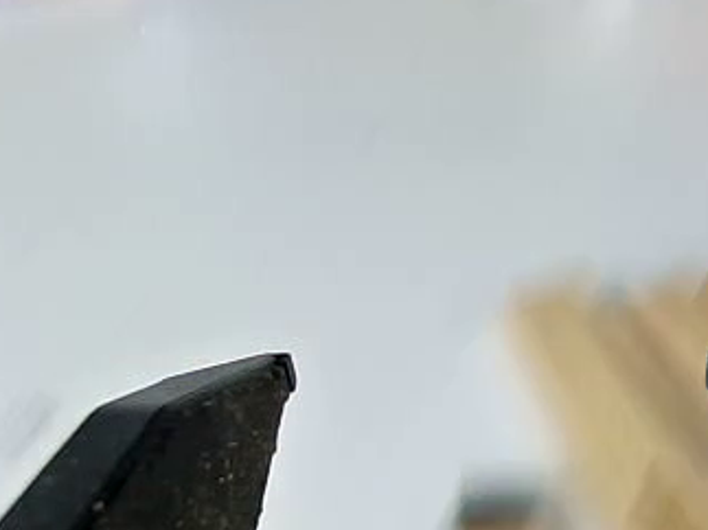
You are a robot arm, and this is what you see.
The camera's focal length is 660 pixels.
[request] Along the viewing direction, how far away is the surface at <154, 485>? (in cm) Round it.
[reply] 7 centimeters
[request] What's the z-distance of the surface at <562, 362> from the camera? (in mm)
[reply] 202 millimeters
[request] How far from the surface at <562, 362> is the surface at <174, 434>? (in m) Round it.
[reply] 0.15 meters
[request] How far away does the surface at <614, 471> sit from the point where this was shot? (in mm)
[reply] 167 millimeters
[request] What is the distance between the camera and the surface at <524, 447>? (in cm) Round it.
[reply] 20 centimeters
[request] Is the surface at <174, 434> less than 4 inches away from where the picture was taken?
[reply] Yes
